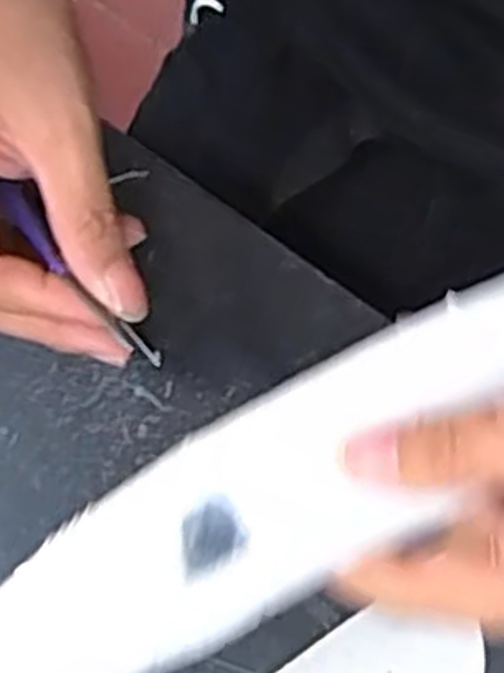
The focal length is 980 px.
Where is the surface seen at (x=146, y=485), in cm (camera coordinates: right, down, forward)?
(-2.8, 4.0, 26.4)

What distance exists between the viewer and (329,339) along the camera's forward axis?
1.137ft

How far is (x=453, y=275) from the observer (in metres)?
0.402

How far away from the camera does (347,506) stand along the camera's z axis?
233mm

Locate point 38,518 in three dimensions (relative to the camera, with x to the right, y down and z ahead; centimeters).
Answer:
(-7.3, 6.2, 33.4)

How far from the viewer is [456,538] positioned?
22.7 cm

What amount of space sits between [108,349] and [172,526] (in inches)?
3.14

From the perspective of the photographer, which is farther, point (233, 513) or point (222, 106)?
point (222, 106)

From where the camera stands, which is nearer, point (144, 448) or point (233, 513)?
point (233, 513)

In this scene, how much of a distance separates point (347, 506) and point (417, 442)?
0.90 inches

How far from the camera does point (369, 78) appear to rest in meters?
0.385

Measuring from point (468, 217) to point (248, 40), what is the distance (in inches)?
5.03

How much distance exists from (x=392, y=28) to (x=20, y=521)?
21.8 centimetres

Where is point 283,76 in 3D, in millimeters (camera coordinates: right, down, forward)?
(14, -105, 420)

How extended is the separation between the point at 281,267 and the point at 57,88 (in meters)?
0.105

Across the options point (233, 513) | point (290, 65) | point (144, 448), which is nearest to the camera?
point (233, 513)

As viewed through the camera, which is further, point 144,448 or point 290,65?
point 290,65

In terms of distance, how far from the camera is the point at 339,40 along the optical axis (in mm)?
393

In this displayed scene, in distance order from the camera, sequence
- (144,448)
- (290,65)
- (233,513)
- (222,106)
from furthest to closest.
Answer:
1. (222,106)
2. (290,65)
3. (144,448)
4. (233,513)

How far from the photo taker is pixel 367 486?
0.234 metres

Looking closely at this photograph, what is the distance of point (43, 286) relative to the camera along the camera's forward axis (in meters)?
0.290

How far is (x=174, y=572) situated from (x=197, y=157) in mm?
275

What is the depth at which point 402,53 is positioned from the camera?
0.368 m
